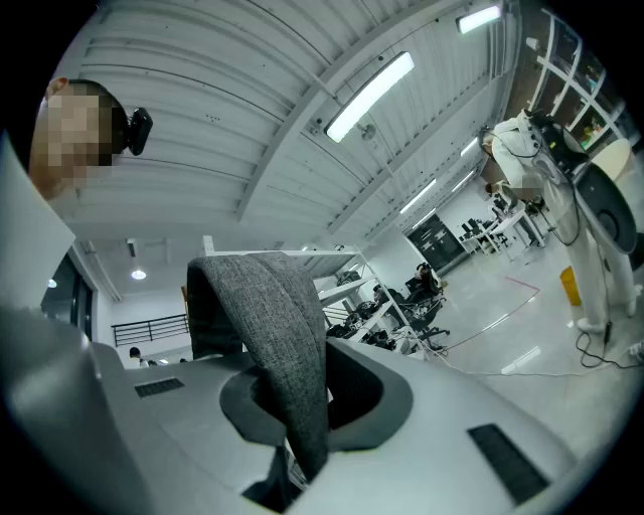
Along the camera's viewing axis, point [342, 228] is 358.8 cm out.
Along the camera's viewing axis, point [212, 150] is 104.3 cm out.
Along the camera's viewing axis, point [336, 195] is 258.1 cm out.
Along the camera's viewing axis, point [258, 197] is 158.4 cm out.
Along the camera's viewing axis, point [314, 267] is 182.1 cm out.
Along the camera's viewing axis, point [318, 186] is 219.1 cm out.
